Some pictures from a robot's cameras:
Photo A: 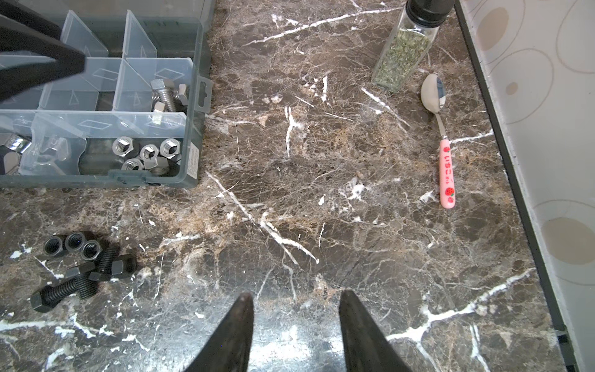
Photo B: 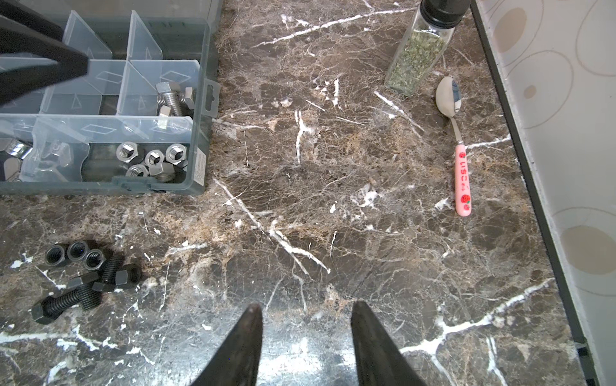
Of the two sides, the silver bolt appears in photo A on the left.
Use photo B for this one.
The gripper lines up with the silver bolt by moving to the left.
